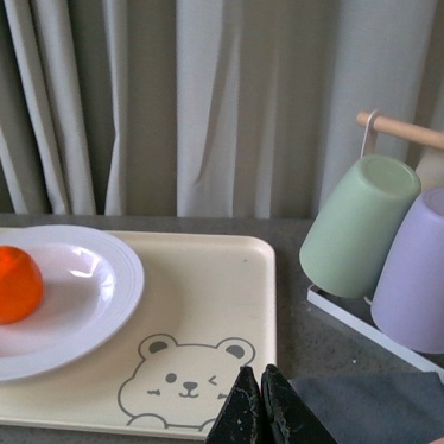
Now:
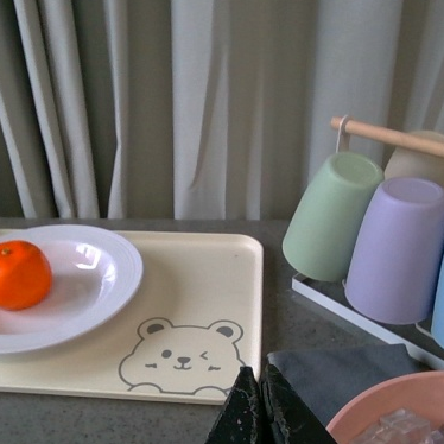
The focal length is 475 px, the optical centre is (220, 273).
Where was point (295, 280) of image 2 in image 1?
[310, 291]
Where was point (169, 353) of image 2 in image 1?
[173, 377]
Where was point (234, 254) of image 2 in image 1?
[243, 259]
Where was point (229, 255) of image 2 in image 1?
[238, 260]
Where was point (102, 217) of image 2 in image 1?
[99, 214]
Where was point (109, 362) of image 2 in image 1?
[107, 388]
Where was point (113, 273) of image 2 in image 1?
[111, 283]
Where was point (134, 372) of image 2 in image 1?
[135, 400]
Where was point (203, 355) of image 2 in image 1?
[212, 380]
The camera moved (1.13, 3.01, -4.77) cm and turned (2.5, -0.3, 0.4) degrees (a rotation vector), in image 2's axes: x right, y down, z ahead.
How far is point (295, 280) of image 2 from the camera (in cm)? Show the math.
Same point in image 1: (310, 291)
Lens distortion: small
Corrected for the turn = (310, 291) rotated by (-2.5, 0.3, -0.4) degrees = (313, 311)
Disparity in y = 311 - 280 = 31 px
Pixels from centre = 311 - 273 = 38 px
Depth = (focal length * move down - pixels from centre * move ahead) / disparity = (475 * 3.01 - 38 * (-4.77)) / 31 = (1429.75 - (-181.26)) / 31 = 1611.01 / 31 = 52.0 cm
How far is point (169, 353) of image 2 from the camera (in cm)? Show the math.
Same point in image 1: (173, 377)
Lens distortion: small
Corrected for the turn = (173, 377) rotated by (-2.5, 0.3, -0.4) degrees = (176, 399)
Disparity in y = 399 - 353 = 46 px
Pixels from centre = 399 - 273 = 126 px
Depth = (focal length * move down - pixels from centre * move ahead) / disparity = (475 * 3.01 - 126 * (-4.77)) / 46 = (1429.75 - (-601.02)) / 46 = 2030.77 / 46 = 44.1 cm
